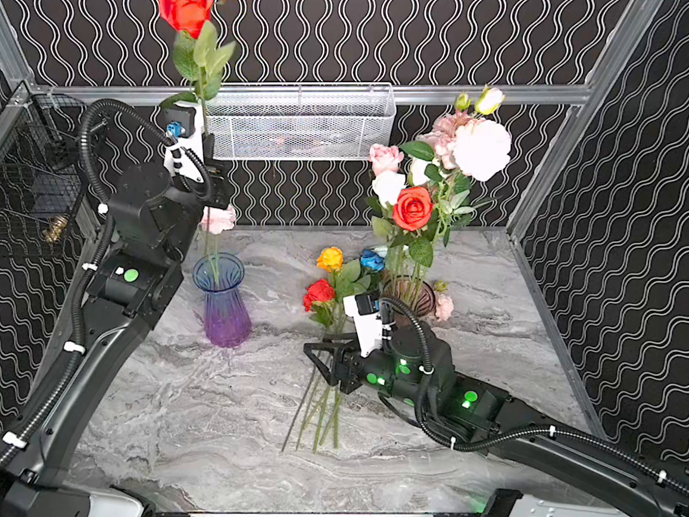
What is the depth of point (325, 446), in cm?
85.8
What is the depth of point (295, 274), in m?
1.128
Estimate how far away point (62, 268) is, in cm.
112.3
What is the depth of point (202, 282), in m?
0.865
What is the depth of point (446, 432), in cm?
55.2
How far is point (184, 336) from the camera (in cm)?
101.3
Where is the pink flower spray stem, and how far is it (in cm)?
(421, 190), 63.5 cm
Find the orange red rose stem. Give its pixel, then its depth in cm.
(413, 207), 63.6 cm
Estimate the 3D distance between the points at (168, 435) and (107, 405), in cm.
14.7
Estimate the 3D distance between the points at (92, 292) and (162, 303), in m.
0.074
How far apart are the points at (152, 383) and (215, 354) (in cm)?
14.5
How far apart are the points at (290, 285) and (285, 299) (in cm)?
5.9
